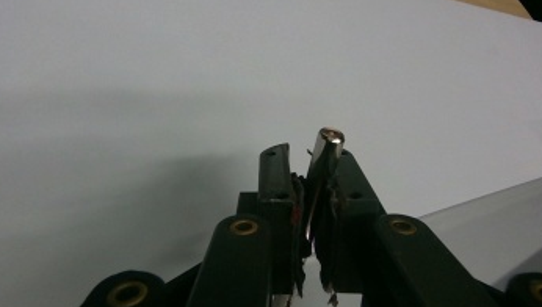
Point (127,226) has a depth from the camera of 109 millimeters.
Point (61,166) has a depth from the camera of 109 millimeters.
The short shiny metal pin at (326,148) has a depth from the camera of 85 millimeters.
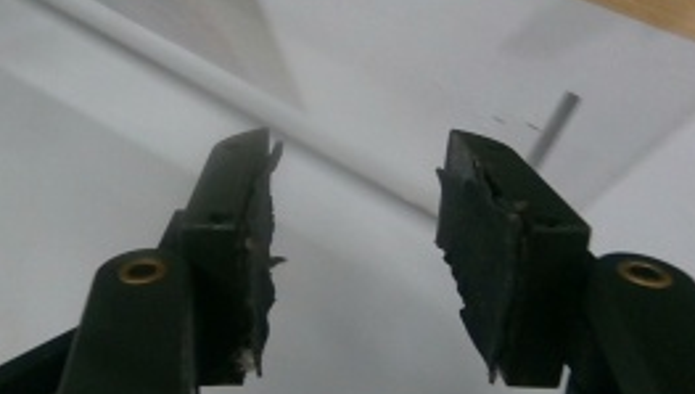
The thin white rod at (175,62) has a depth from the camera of 280 millimeters.
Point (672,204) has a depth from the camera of 255 millimeters.
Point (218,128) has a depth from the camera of 257 millimeters.
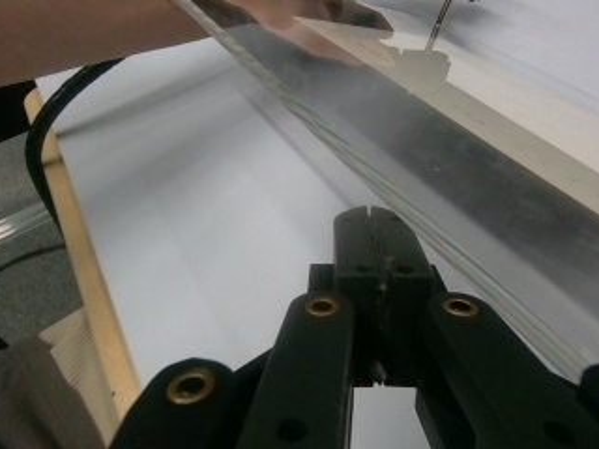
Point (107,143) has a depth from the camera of 327 millimeters.
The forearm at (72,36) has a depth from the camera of 263 millimeters.
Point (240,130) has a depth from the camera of 308 millimeters.
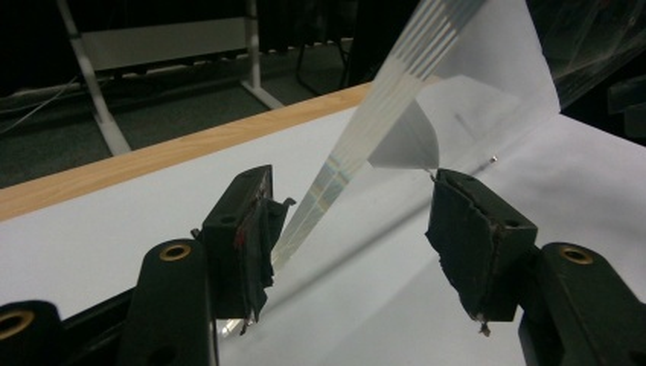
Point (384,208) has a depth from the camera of 305 millimeters.
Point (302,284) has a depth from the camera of 237 millimeters.
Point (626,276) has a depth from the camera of 266 millimeters.
